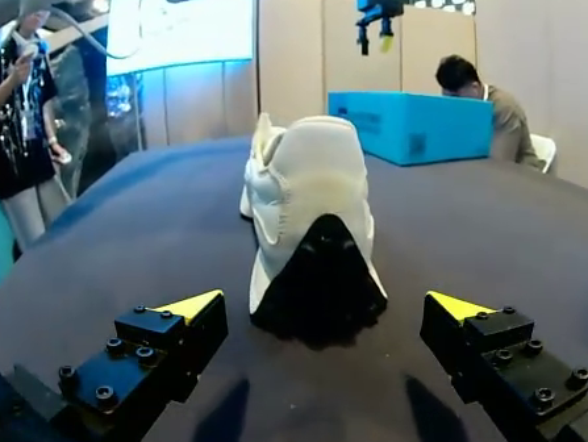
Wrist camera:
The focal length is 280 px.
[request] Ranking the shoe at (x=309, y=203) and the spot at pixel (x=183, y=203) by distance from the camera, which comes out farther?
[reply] The spot at pixel (x=183, y=203).
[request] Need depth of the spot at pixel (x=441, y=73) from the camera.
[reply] 39.0 inches.
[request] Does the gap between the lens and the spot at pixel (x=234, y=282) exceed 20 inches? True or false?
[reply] False.
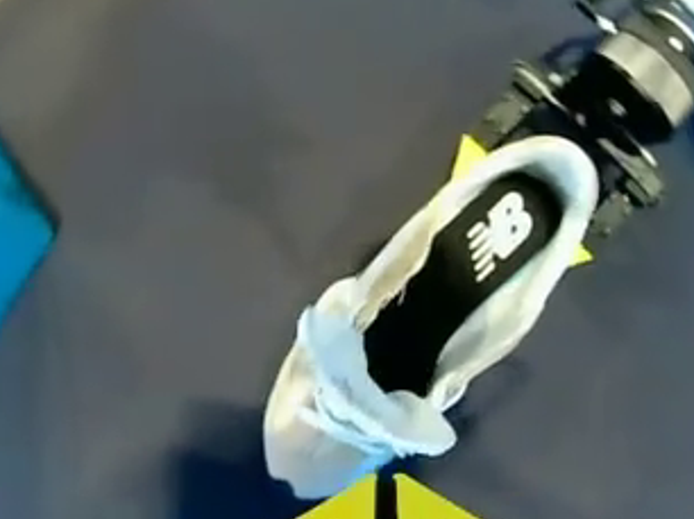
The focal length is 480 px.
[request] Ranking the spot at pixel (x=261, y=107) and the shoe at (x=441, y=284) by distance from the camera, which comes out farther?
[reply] The spot at pixel (x=261, y=107).
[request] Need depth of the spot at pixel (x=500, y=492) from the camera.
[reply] 13.1 inches.
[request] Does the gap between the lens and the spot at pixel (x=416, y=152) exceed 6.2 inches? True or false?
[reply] True.
